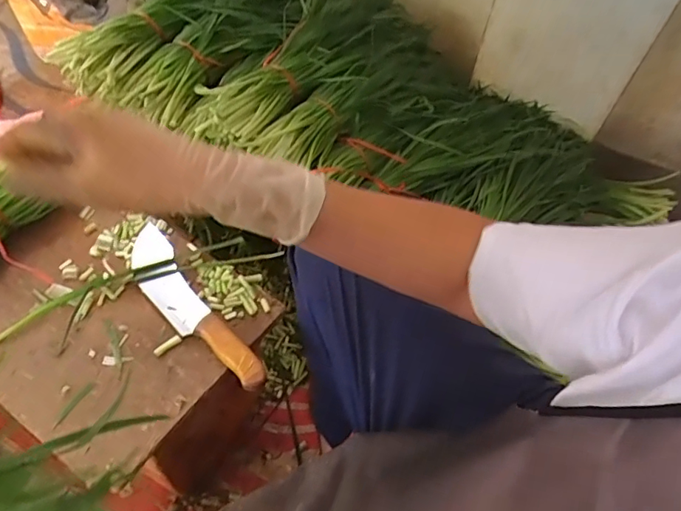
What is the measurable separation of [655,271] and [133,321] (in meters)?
0.590

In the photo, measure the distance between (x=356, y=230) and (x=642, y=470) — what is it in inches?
9.13

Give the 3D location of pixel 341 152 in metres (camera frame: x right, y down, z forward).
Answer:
(0.002, -0.173, 0.856)

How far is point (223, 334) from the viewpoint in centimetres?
63.8

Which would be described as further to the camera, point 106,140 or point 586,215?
point 586,215

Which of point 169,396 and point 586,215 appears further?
point 586,215

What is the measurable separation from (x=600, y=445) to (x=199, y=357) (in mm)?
503

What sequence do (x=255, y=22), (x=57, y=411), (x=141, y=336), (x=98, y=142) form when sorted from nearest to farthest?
(x=98, y=142)
(x=57, y=411)
(x=141, y=336)
(x=255, y=22)

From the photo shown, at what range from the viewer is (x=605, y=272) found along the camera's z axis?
30.0cm

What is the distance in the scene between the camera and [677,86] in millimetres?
968

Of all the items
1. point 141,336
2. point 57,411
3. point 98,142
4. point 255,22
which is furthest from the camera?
point 255,22

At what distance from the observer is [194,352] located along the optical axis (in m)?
0.645

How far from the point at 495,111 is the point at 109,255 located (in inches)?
29.65

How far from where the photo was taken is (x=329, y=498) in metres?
0.439

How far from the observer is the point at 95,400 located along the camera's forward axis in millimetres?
605

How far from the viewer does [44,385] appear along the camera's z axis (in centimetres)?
59.4

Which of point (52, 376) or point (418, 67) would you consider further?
point (418, 67)

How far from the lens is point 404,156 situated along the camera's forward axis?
0.911 metres

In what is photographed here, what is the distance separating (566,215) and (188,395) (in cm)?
67.9

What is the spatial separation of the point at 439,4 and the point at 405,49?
25.4 centimetres

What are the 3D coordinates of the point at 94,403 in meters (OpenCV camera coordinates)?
(-0.292, 0.175, 0.603)

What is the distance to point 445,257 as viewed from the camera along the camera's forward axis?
0.393m

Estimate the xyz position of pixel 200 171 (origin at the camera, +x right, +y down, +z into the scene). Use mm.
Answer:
(-86, -51, 312)
